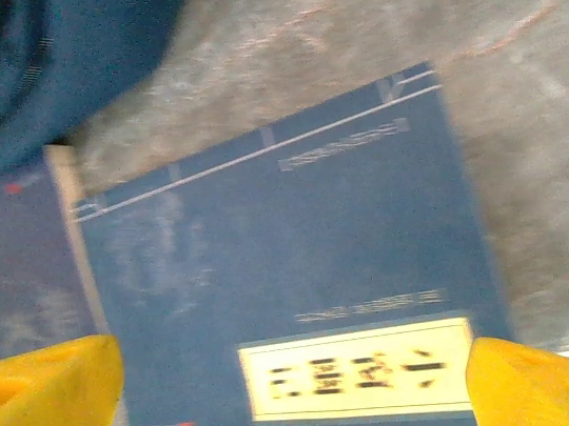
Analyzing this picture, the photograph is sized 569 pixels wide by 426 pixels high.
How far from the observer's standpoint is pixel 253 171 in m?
0.168

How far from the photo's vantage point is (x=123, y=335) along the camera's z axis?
0.207 m

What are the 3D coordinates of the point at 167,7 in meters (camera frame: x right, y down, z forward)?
(-0.050, -0.088, 0.173)

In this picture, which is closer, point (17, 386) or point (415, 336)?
point (17, 386)

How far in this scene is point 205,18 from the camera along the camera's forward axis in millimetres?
180

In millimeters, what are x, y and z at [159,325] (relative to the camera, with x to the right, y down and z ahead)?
(-59, 53, 196)

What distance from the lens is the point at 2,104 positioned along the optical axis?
0.179 m

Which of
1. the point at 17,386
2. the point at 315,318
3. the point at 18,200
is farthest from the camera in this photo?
the point at 18,200

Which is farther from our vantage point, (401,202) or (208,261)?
(208,261)

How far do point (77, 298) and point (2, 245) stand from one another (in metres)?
0.063

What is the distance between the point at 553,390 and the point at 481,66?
109mm

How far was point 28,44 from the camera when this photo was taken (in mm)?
162

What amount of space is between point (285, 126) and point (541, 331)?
0.385ft

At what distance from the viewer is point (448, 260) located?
13.9 centimetres

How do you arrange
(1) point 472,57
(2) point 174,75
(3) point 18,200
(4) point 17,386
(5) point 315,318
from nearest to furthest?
(4) point 17,386, (1) point 472,57, (5) point 315,318, (2) point 174,75, (3) point 18,200

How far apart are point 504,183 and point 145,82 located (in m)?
0.163

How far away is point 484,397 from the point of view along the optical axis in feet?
0.285

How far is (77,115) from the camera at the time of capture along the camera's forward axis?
0.620 feet

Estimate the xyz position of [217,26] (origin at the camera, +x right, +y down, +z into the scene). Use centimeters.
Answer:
(-2.9, -8.2, 17.8)

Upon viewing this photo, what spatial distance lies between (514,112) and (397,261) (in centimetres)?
6.4

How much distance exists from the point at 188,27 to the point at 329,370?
159 mm

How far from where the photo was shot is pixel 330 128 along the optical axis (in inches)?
6.06

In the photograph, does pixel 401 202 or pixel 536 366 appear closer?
pixel 536 366
